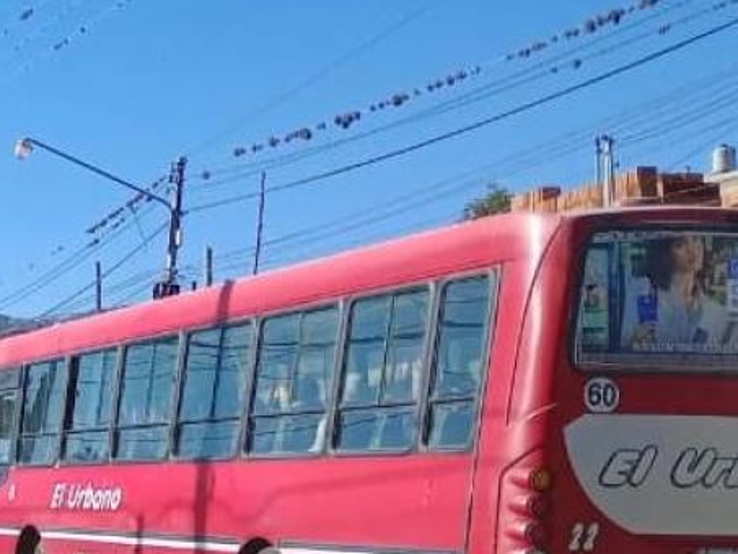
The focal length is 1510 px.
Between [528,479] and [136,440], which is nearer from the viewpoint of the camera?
[528,479]

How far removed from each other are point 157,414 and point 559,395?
558 cm

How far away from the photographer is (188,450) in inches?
497

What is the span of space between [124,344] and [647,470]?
674 centimetres

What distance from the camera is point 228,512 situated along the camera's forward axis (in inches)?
466

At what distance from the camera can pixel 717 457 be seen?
8800mm

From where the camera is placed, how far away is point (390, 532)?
970 cm

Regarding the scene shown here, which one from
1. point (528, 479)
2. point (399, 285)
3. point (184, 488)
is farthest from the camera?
point (184, 488)

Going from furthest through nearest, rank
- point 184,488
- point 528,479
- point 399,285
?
point 184,488, point 399,285, point 528,479

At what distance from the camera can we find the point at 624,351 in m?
8.83

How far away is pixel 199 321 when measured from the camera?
12.8m

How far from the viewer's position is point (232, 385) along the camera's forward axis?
12124mm

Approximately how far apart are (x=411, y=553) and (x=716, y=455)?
2.00 meters

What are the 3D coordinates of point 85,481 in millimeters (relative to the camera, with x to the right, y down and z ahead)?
(-2785, 2008, 14689)

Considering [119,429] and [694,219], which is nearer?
[694,219]

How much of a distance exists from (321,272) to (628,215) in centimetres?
285

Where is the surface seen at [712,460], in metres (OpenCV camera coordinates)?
(2.01, 1.07, 8.79)

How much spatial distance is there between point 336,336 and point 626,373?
2647 millimetres

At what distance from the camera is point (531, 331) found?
28.9 feet

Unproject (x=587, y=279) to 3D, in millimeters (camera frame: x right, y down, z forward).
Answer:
(1280, 15, 8854)

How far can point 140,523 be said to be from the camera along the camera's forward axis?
526 inches

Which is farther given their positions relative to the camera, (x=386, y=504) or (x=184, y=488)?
(x=184, y=488)

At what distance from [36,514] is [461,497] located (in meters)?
8.10
